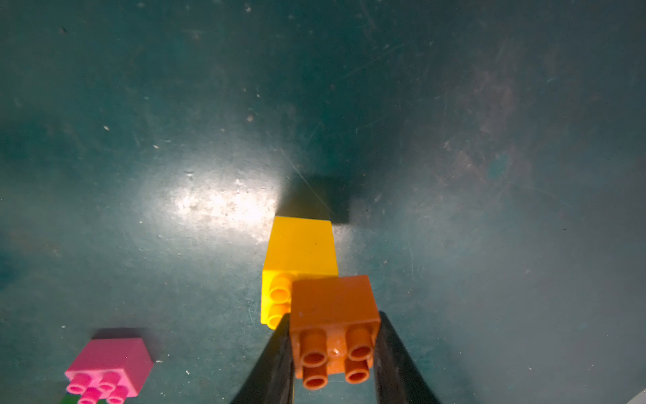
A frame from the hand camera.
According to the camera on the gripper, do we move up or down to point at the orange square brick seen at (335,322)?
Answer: Up
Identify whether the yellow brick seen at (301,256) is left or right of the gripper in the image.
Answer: Left
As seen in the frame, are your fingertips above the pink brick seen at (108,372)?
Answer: Yes
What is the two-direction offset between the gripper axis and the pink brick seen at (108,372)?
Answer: 136 millimeters left, 65 millimeters down
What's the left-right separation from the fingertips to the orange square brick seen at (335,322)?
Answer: 2 millimeters right
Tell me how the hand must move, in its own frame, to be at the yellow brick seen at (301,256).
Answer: 12 millimeters left, 22 millimeters up, 17 millimeters forward
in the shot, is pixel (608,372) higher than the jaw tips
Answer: No
